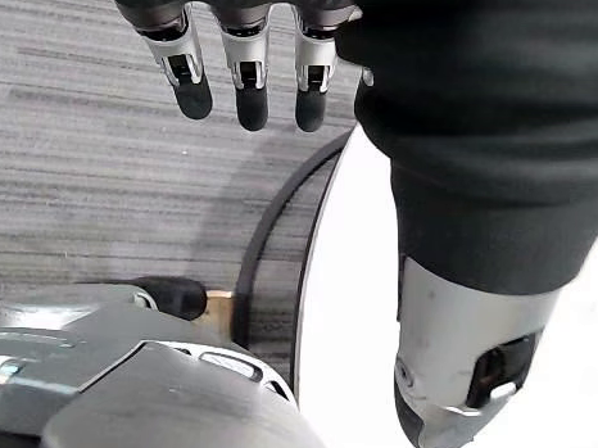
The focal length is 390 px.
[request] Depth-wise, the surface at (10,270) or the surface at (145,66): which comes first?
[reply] The surface at (10,270)
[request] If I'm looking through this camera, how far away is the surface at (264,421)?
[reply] About 11.7 cm
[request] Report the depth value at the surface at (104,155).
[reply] About 54.1 cm
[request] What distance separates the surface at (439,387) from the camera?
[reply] About 8.6 cm
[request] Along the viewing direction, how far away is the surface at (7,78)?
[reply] About 52.4 cm
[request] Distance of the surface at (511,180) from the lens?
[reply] About 5.5 cm
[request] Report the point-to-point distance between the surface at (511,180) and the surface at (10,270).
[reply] About 59.7 cm
